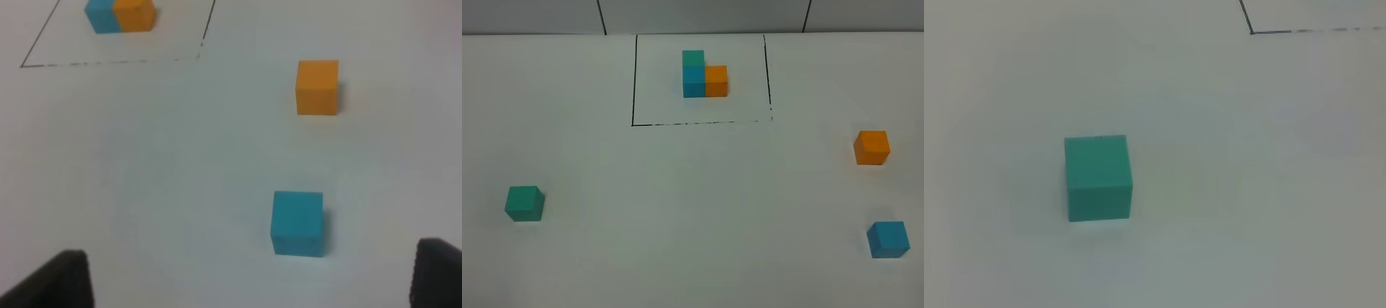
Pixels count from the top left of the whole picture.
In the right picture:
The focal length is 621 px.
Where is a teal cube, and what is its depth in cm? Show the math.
Location: (1098, 178)
Edges: (1096, 137), (1101, 220)
Apparent size = √((1101 - 1096)² + (220 - 137)²) = 83 px
True size ≈ 5.3 cm
Distance = focal length · true size / apparent size = 621 · 5.3 / 83 = 39.7 cm
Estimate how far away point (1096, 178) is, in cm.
38.1
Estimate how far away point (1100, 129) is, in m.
0.449
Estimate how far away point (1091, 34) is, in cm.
50.7
